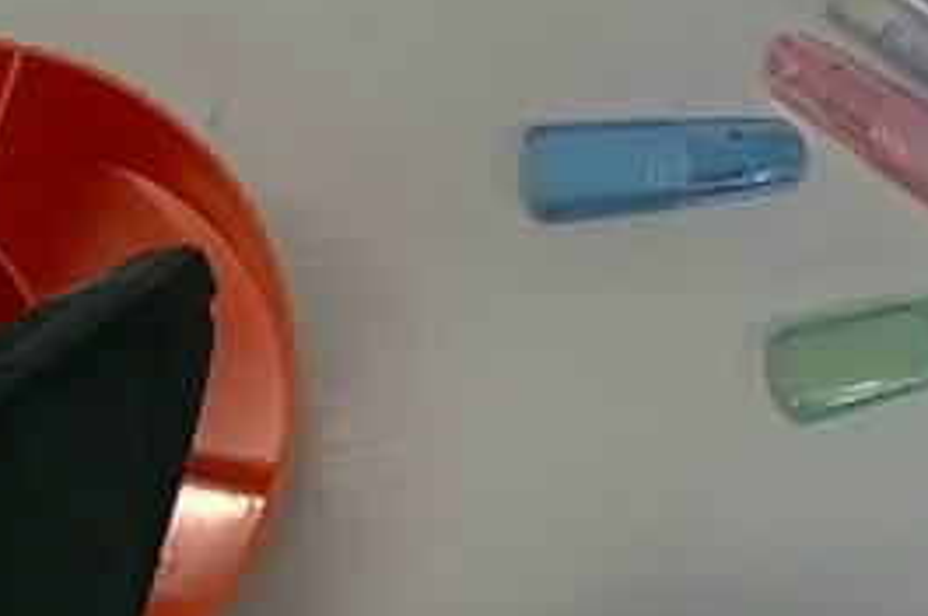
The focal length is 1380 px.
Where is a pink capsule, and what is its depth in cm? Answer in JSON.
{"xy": [884, 127], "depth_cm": 41.5}
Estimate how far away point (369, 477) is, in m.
0.364
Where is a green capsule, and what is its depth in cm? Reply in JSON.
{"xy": [866, 348], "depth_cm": 39.3}
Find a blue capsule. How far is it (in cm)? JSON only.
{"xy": [660, 162], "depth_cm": 39.5}
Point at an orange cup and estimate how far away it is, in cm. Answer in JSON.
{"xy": [243, 425], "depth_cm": 33.2}
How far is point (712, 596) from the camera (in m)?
0.373
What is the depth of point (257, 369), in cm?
33.4
